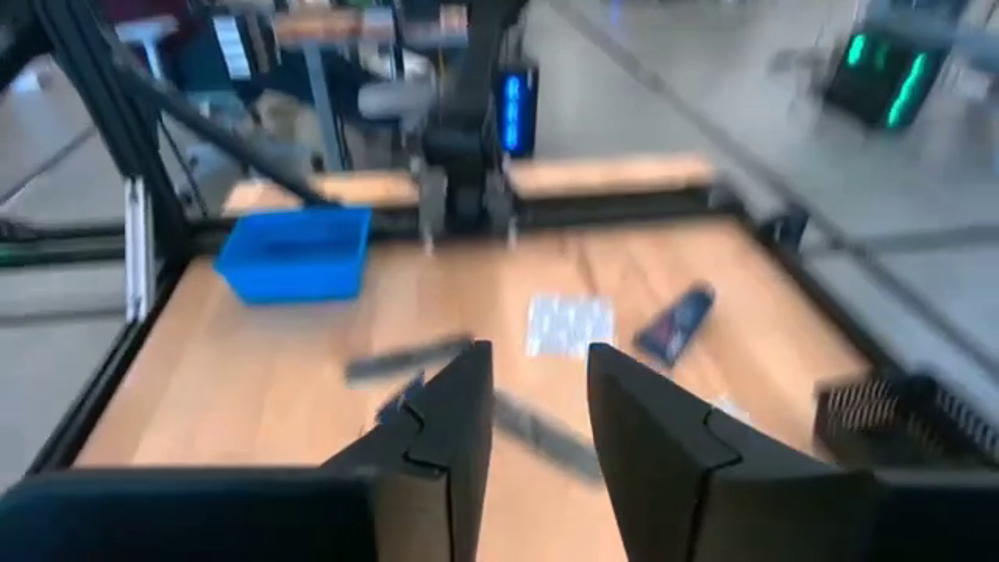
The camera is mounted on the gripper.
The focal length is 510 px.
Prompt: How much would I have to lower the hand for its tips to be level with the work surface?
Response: Around 292mm.

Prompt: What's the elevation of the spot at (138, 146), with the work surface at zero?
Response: Around 147mm.

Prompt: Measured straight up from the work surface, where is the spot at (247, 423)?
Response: Around 0mm.

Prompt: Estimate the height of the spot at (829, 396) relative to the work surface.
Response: Around 50mm.

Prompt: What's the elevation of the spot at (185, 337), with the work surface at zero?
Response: Around 0mm.

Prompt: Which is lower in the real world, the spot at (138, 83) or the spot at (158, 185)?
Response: The spot at (158, 185).

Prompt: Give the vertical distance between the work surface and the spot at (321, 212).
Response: Around 55mm.

